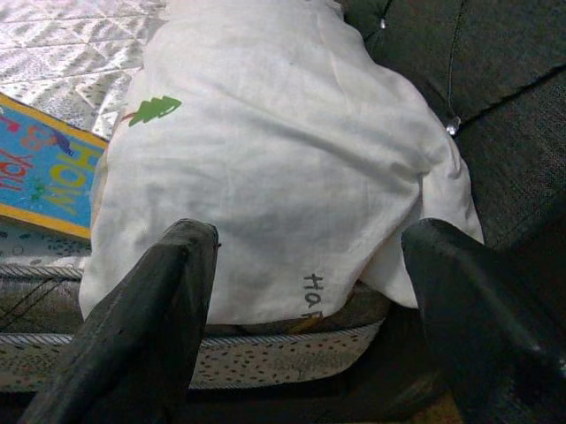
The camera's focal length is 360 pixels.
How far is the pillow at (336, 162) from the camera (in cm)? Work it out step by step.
Real size ≈ 29.5 cm
Endpoints: (103, 162), (462, 162)
Apparent size = 462 − 103 = 359 px
Distance = focal length × real size / apparent size = 360 × 29.5 / 359 = 29.6 cm
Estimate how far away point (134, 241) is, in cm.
28.8
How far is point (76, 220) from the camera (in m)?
0.339
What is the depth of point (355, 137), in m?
0.281
